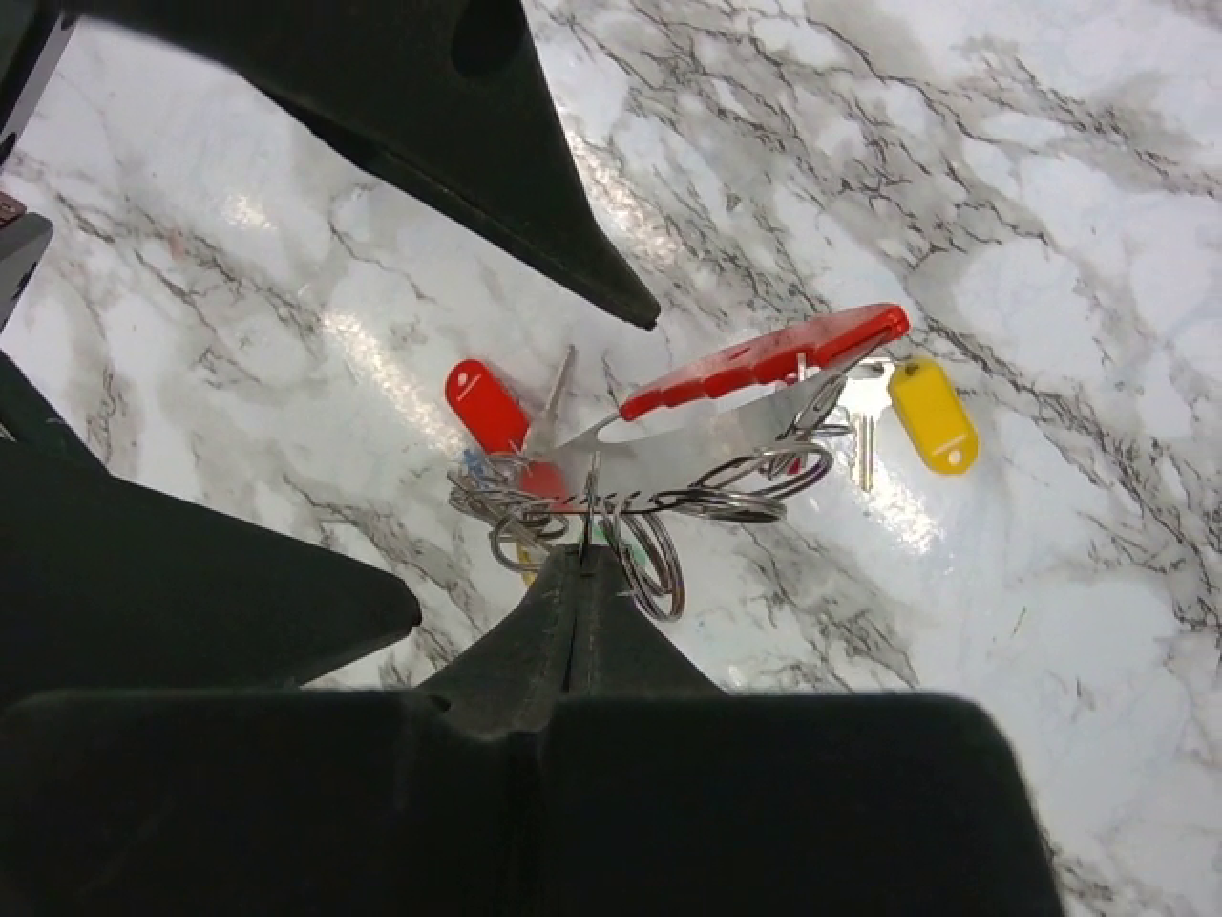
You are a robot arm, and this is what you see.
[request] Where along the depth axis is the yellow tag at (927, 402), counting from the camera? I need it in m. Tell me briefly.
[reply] The camera is separated from the yellow tag at (927, 402) by 0.287 metres.
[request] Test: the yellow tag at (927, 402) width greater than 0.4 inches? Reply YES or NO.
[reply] YES
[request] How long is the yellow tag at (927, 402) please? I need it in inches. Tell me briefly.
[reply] The actual length of the yellow tag at (927, 402) is close to 1.9 inches.
